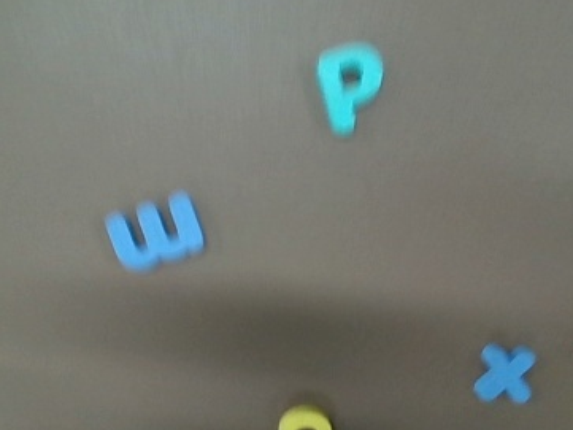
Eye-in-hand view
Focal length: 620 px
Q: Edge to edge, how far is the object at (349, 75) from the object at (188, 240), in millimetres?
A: about 64 mm
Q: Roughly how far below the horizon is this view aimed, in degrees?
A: about 83 degrees
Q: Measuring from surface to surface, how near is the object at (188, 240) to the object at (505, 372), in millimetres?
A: about 133 mm
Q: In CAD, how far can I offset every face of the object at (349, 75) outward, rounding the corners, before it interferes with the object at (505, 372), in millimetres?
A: about 113 mm
